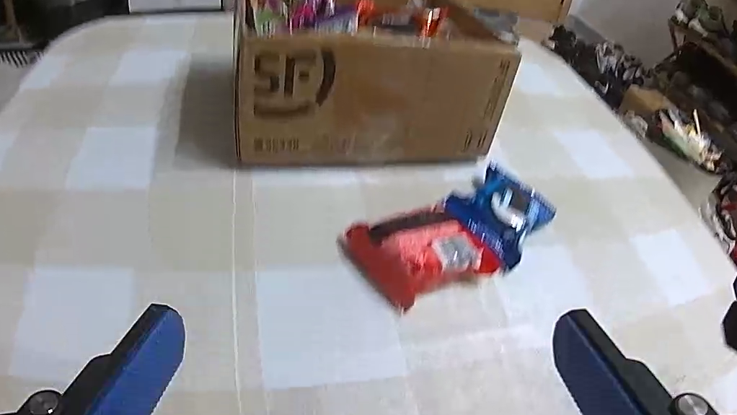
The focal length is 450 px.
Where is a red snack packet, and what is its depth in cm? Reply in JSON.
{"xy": [410, 254], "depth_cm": 27.1}
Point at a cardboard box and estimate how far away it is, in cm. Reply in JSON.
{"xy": [314, 98], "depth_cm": 30.8}
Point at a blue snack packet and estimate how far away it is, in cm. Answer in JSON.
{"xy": [502, 212], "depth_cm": 30.3}
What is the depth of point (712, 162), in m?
0.825
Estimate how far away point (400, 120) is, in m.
0.335
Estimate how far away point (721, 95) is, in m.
1.251
